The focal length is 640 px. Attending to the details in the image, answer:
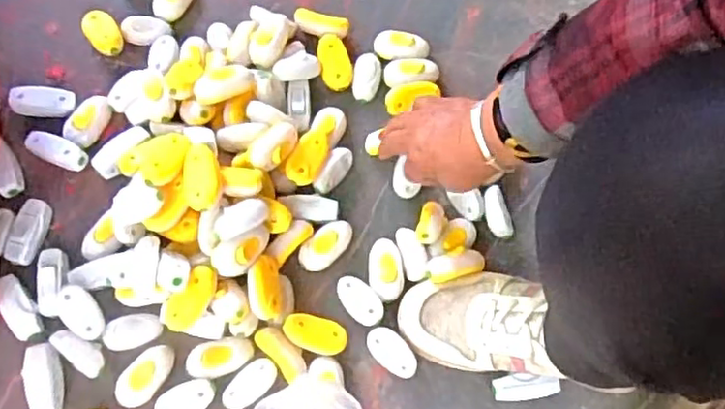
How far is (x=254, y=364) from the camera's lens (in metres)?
0.59

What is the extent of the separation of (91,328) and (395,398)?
28.6cm

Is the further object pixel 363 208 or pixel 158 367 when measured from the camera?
pixel 363 208

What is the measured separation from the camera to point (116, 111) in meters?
0.66

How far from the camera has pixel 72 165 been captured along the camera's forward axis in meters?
0.64

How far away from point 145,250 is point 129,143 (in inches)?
5.17

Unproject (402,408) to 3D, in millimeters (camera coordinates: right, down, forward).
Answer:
(37, 191, 603)

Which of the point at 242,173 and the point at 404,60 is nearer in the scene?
the point at 242,173

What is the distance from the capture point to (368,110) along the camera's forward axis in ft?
2.32

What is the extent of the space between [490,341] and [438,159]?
0.17 m

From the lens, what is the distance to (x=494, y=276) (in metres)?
0.62

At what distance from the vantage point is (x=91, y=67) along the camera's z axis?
0.70m

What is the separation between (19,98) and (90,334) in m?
0.26

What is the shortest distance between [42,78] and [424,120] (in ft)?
1.38

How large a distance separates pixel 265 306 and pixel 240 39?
290mm

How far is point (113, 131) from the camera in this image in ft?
2.17

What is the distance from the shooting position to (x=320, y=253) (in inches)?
24.61

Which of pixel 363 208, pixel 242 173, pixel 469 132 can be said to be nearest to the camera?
pixel 469 132

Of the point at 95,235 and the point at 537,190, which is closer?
the point at 95,235

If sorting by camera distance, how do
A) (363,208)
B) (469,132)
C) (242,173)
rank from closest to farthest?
(469,132), (242,173), (363,208)

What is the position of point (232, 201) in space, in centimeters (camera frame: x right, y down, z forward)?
(-11.9, -0.3, 59.3)

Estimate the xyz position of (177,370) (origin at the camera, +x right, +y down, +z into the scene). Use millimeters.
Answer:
(-172, 154, 598)

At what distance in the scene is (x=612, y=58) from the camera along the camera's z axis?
0.39 metres
